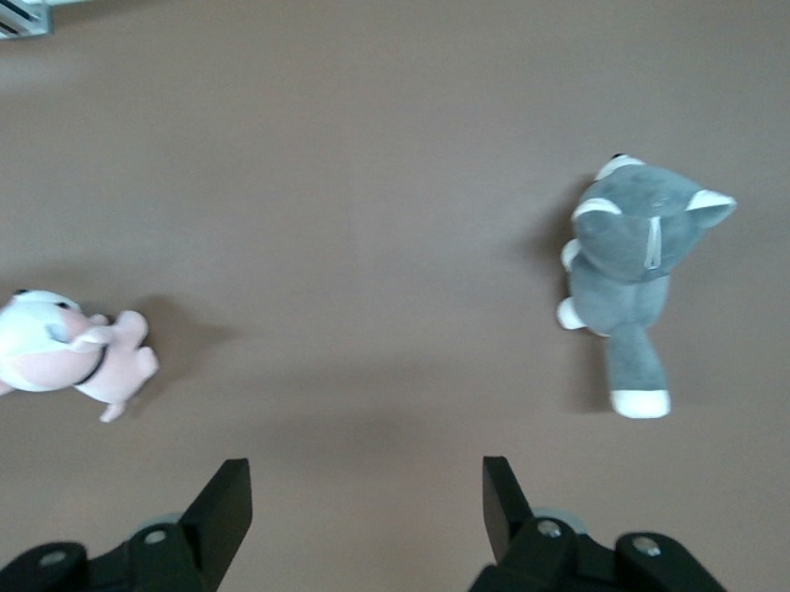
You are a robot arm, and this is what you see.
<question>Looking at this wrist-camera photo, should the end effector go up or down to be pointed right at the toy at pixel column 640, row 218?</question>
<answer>Up.</answer>
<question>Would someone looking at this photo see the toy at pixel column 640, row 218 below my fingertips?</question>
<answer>No.</answer>
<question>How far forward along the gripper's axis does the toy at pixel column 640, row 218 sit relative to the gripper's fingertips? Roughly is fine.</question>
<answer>29 centimetres.</answer>
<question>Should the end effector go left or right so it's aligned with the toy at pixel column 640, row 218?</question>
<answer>Right.</answer>
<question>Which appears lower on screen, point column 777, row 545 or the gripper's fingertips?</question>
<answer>Point column 777, row 545.</answer>
